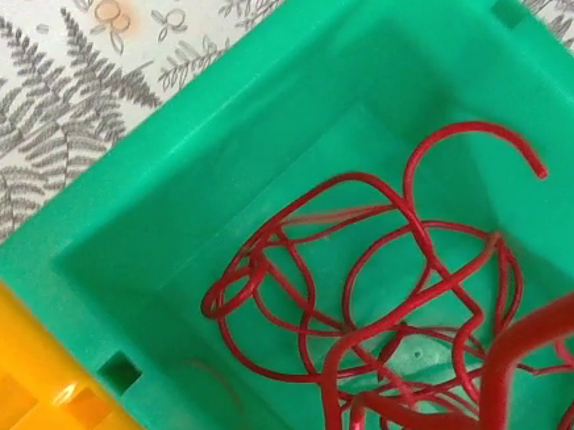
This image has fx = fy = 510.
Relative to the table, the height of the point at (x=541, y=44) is 0.078 meters.
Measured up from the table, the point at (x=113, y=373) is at 0.078 meters.
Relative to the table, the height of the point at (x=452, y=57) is 0.060 meters.
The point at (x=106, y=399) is 0.078 meters above the table.
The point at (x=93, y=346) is 0.079 meters above the table.
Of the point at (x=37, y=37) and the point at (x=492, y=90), the point at (x=492, y=90) is higher.
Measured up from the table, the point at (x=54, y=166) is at 0.000 meters.
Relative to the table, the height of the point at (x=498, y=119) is 0.056 meters.
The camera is 0.181 meters above the table.
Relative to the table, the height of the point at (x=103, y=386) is 0.079 meters.
